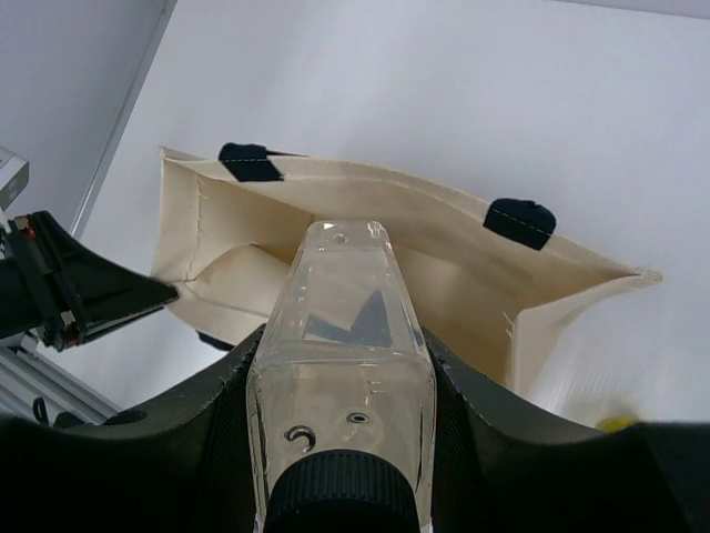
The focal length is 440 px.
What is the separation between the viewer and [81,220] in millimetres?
710

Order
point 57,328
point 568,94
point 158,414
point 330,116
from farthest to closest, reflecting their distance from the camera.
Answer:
point 330,116 > point 568,94 > point 57,328 > point 158,414

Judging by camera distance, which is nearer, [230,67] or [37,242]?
[37,242]

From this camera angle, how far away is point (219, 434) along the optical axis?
77 millimetres

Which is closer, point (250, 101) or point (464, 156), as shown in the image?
point (464, 156)

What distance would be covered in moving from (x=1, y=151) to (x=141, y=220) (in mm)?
333

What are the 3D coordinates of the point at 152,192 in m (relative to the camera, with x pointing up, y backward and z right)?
(0.119, -0.665, -0.311)

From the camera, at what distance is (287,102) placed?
609 millimetres

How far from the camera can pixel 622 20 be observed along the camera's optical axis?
1.581ft

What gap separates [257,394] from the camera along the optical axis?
0.331 feet

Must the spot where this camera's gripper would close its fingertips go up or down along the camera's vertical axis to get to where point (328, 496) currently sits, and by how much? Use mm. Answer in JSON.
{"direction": "down", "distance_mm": 24}

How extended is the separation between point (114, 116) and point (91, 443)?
2.940 ft

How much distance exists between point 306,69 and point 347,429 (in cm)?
60.2

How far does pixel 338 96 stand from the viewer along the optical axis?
584mm

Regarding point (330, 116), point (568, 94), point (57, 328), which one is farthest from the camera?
point (330, 116)

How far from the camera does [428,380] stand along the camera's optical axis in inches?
4.07

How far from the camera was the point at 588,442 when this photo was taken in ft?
0.139

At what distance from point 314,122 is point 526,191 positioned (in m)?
0.291

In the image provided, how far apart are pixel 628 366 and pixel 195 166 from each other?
0.448 metres

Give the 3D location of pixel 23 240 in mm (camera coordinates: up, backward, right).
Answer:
(22, -312, -240)

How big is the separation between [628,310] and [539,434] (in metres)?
0.458

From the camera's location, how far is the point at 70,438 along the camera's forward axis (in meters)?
0.042

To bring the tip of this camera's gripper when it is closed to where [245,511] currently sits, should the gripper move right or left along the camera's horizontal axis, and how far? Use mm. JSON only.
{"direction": "left", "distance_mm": 21}

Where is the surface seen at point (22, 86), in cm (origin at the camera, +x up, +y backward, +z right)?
(27.9, -65.2, -50.4)

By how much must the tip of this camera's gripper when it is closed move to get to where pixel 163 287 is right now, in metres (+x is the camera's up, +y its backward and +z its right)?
(0.006, -0.227, -0.163)

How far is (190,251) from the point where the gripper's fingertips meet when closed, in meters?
0.268

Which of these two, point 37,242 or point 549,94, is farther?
point 549,94
